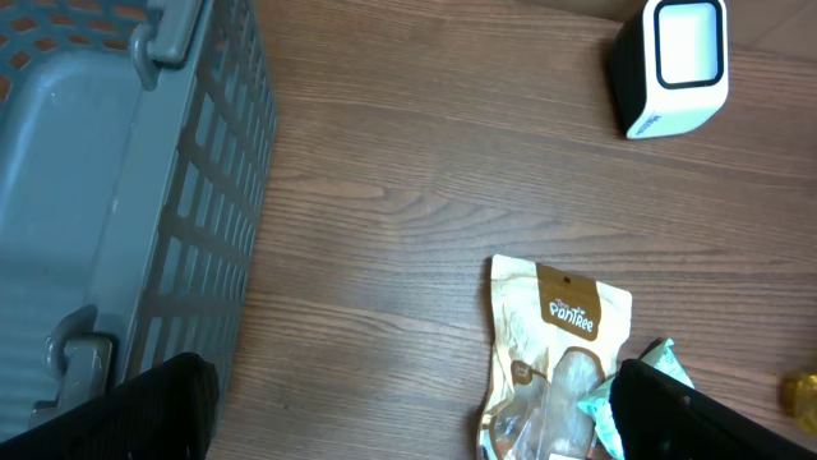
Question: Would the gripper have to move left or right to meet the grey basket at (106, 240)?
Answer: The grey basket at (106, 240)? left.

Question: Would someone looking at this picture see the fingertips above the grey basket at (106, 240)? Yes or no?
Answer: No.

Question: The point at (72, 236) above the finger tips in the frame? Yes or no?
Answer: Yes.

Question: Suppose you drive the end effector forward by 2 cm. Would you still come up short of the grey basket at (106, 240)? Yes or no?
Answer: yes

